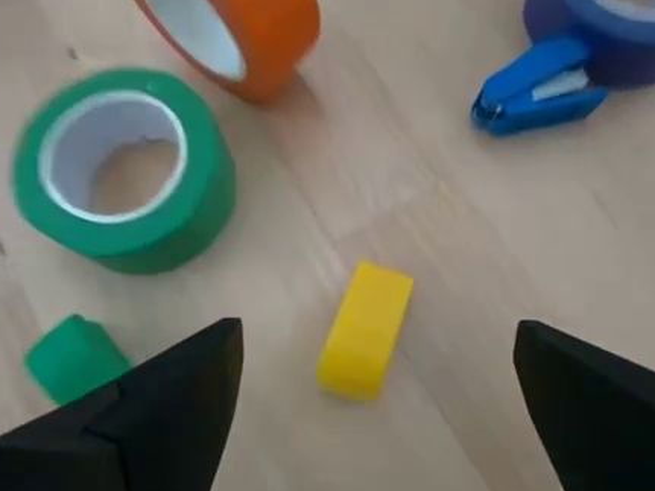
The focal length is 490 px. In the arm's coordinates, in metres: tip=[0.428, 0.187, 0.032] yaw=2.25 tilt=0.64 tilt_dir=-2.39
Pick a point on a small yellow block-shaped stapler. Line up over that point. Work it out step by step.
Small yellow block-shaped stapler: at (365, 330)
Going straight down, the gripper lands at: (384, 354)
Error right in the picture ~ -0.005 m
Error up in the picture ~ 0.007 m
Picture right, in the arm's axes = (cos(yaw), sin(yaw)) = (cos(2.25), sin(2.25)) = (-0.628, 0.778)
Picture up, in the arm's axes = (-sin(yaw), cos(yaw)) = (-0.778, -0.628)
Move = error right * picture right + error up * picture up = -0.005 * (-0.628, 0.778) + 0.007 * (-0.778, -0.628) = (-0.002, -0.008) m
New position = tip + move = (0.428, 0.187) + (-0.002, -0.008) = (0.426, 0.179) m
Distance to move = sqrt((-0.002)**2 + (-0.008)**2) = 0.008 m
Already lined up (within 0.02 m)? 0.008 < 0.02, so yes
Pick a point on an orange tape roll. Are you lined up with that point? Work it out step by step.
Orange tape roll: at (234, 29)
Going straight down, the gripper lands at: (384, 354)
Error right in the picture ~ -0.040 m
Error up in the picture ~ 0.086 m
Picture right, in the arm's axes = (cos(yaw), sin(yaw)) = (cos(2.25), sin(2.25)) = (-0.628, 0.778)
Picture up, in the arm's axes = (-sin(yaw), cos(yaw)) = (-0.778, -0.628)
Move = error right * picture right + error up * picture up = -0.040 * (-0.628, 0.778) + 0.086 * (-0.778, -0.628) = (-0.042, -0.085) m
New position = tip + move = (0.428, 0.187) + (-0.042, -0.085) = (0.386, 0.102) m
Distance to move = sqrt((-0.042)**2 + (-0.085)**2) = 0.095 m
Lined up (within 0.02 m)? 0.095 >= 0.02, so no
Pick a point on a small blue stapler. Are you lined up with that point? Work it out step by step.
Small blue stapler: at (529, 90)
Going straight down, the gripper lands at: (384, 354)
Error right in the picture ~ 0.049 m
Error up in the picture ~ 0.084 m
Picture right, in the arm's axes = (cos(yaw), sin(yaw)) = (cos(2.25), sin(2.25)) = (-0.628, 0.778)
Picture up, in the arm's axes = (-sin(yaw), cos(yaw)) = (-0.778, -0.628)
Move = error right * picture right + error up * picture up = 0.049 * (-0.628, 0.778) + 0.084 * (-0.778, -0.628) = (-0.096, -0.015) m
New position = tip + move = (0.428, 0.187) + (-0.096, -0.015) = (0.332, 0.172) m
Distance to move = sqrt((-0.096)**2 + (-0.015)**2) = 0.097 m
Lined up (within 0.02 m)? 0.097 >= 0.02, so no
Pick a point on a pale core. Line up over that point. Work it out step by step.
Pale core: at (125, 169)
Going straight down, the gripper lands at: (384, 354)
Error right in the picture ~ -0.087 m
Error up in the picture ~ 0.065 m
Picture right, in the arm's axes = (cos(yaw), sin(yaw)) = (cos(2.25), sin(2.25)) = (-0.628, 0.778)
Picture up, in the arm's axes = (-sin(yaw), cos(yaw)) = (-0.778, -0.628)
Move = error right * picture right + error up * picture up = -0.087 * (-0.628, 0.778) + 0.065 * (-0.778, -0.628) = (0.004, -0.109) m
New position = tip + move = (0.428, 0.187) + (0.004, -0.109) = (0.432, 0.078) m
Distance to move = sqrt(0.004**2 + (-0.109)**2) = 0.109 m
Already lined up (within 0.02 m)? 0.109 >= 0.02, so no
